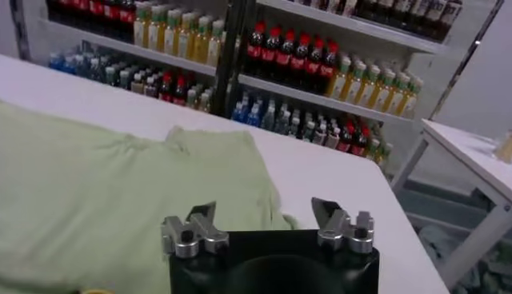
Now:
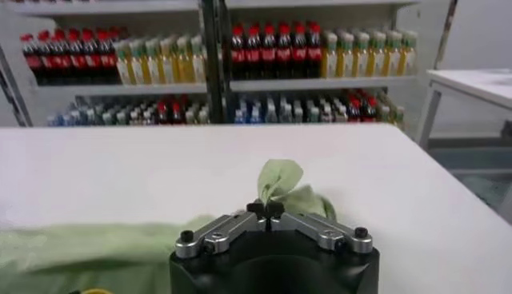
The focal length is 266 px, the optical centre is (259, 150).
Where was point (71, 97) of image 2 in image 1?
[79, 40]
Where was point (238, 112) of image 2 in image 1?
[238, 104]
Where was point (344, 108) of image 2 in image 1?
[338, 130]
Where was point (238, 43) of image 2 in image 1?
[257, 39]
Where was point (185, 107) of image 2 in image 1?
[189, 84]
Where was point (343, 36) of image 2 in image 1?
[357, 63]
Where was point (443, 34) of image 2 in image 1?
[446, 90]
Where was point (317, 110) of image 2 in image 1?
[313, 124]
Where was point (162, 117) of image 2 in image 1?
[164, 87]
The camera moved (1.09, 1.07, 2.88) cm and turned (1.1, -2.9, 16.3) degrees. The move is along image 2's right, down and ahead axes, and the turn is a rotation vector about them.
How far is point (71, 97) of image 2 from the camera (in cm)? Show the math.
Same point in image 1: (79, 40)
Lens distortion: small
Corrected for the turn = (79, 40) rotated by (-1.1, 2.9, -16.3) degrees = (77, 100)
Parallax in x = 77 - 71 = 6 px, too small to triangulate
Estimated depth ≈ 160.6 cm
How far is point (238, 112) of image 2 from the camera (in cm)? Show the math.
Same point in image 1: (238, 104)
Lens distortion: small
Corrected for the turn = (238, 104) rotated by (-1.1, 2.9, -16.3) degrees = (240, 115)
Parallax in y = 115 - 112 = 3 px, too small to triangulate
Estimated depth ≈ 133.1 cm
